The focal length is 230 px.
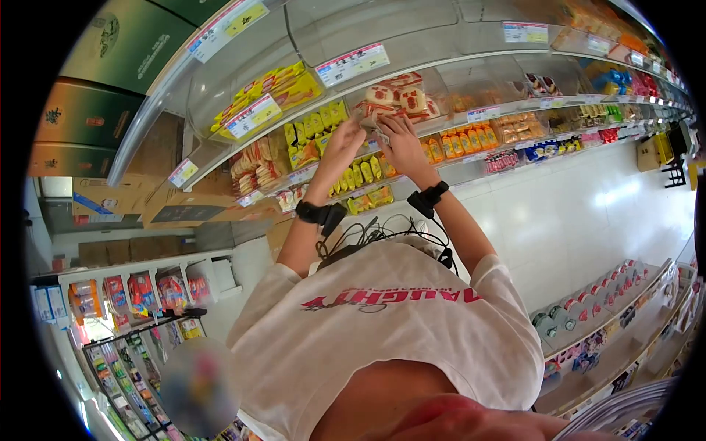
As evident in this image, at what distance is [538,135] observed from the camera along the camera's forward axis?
71.1 centimetres

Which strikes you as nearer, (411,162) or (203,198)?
(411,162)

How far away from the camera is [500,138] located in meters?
0.72

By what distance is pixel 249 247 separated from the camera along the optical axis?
1.86 meters

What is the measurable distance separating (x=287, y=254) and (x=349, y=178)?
0.50 metres

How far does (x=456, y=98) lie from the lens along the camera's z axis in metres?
0.77

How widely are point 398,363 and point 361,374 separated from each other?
36 mm

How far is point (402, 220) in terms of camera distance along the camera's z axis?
3.742ft

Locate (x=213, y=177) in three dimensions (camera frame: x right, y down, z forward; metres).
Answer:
(-0.540, -0.167, 0.640)

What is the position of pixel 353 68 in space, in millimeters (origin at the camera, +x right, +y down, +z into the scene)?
(-23, -233, 275)

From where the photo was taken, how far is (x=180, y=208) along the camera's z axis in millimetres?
614

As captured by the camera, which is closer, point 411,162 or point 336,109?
point 411,162

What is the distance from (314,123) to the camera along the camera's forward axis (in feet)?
2.04

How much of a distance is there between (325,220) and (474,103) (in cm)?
79.4

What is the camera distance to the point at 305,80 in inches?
11.70

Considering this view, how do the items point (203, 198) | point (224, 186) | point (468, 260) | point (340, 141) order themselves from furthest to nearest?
point (224, 186) → point (203, 198) → point (468, 260) → point (340, 141)

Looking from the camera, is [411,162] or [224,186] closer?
[411,162]

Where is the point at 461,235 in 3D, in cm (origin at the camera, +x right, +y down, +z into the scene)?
(19.6, 2.1, 45.0)

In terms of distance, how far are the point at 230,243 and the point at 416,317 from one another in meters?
2.33

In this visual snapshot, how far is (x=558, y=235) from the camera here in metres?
1.28

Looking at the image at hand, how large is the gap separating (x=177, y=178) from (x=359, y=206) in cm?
85.3

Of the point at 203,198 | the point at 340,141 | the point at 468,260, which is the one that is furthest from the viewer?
the point at 203,198

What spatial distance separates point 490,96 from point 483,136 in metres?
0.21
